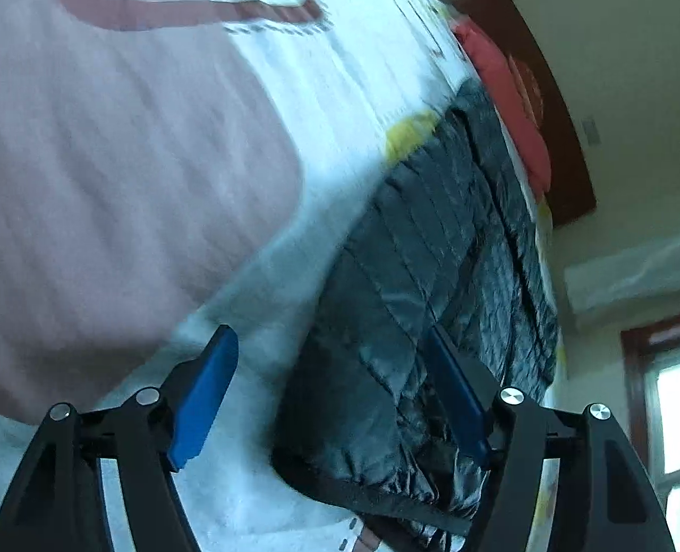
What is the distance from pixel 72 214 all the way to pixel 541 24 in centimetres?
212.2

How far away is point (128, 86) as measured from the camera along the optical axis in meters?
0.083

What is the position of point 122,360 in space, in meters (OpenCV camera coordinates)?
(-0.062, 0.026, 0.077)

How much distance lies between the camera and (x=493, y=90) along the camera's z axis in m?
1.076

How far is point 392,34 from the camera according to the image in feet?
1.065

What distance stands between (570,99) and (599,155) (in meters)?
0.389

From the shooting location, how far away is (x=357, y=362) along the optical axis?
0.125 metres

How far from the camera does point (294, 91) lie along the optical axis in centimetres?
15.5

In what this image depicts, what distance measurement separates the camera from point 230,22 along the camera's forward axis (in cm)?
12.5

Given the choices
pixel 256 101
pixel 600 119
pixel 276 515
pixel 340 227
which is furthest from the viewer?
pixel 600 119

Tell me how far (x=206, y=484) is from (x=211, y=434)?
0.058ft

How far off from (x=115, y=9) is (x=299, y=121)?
11.0 cm

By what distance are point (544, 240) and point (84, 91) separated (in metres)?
1.460

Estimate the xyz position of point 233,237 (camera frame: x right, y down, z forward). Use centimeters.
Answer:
(-3.9, -1.4, 11.5)

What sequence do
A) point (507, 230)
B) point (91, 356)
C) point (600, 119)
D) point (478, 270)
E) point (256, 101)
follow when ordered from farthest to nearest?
point (600, 119)
point (507, 230)
point (478, 270)
point (256, 101)
point (91, 356)

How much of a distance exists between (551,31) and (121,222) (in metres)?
2.122

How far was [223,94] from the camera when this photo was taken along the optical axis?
117 millimetres

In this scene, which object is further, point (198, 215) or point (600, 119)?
point (600, 119)

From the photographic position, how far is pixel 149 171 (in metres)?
0.090

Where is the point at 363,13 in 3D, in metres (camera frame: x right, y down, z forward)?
(0.028, -0.284, 0.271)

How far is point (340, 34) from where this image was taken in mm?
215

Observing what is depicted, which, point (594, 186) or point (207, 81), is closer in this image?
point (207, 81)

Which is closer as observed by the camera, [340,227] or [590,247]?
[340,227]
